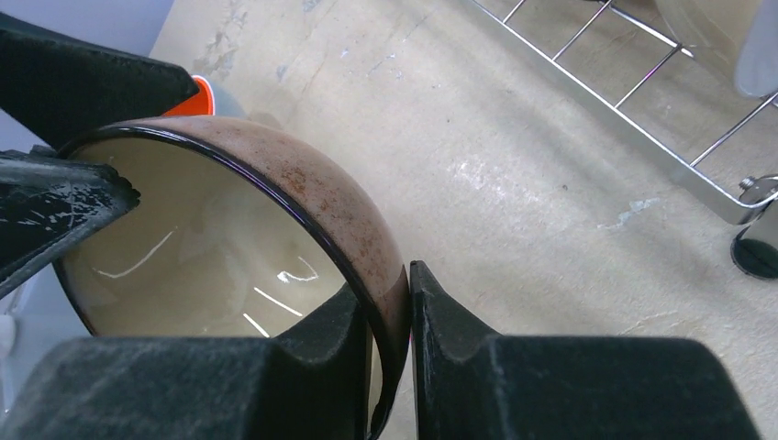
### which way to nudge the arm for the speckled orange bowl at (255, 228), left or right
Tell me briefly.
left

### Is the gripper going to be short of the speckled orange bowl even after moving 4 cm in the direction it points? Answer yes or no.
no

